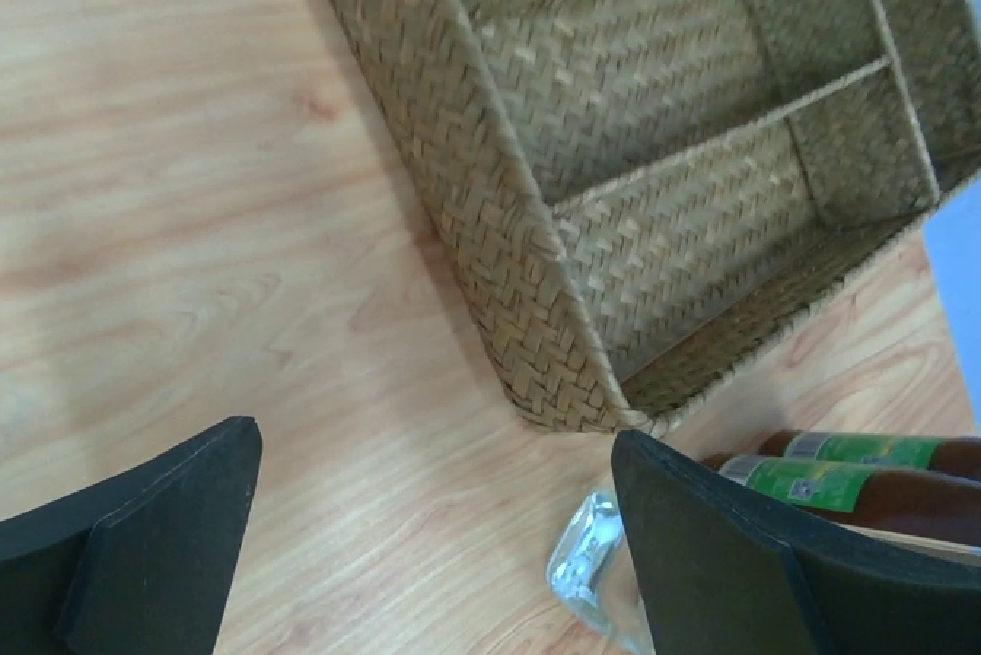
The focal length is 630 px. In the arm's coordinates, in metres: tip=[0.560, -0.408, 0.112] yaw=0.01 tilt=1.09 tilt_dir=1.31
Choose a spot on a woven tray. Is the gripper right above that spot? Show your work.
Woven tray: at (671, 218)
Where the gripper would land: (322, 439)
Offset right in the image ≈ 0.174 m
Offset up in the image ≈ 0.115 m
Image right, in the arm's axes = (cos(yaw), sin(yaw)) = (cos(0.01), sin(0.01)) = (1.000, 0.010)
Image up, in the arm's axes = (-sin(yaw), cos(yaw)) = (-0.010, 1.000)
Move = offset right × image right + offset up × image up = 0.174 × (1.000, 0.010) + 0.115 × (-0.010, 1.000) = (0.173, 0.117) m
New position = tip + move = (0.560, -0.408) + (0.173, 0.117) = (0.733, -0.291) m
Distance to move = √(0.173² + 0.117²) = 0.209 m
Lined up (within 0.02 m)? 0.209 ≥ 0.02, so no
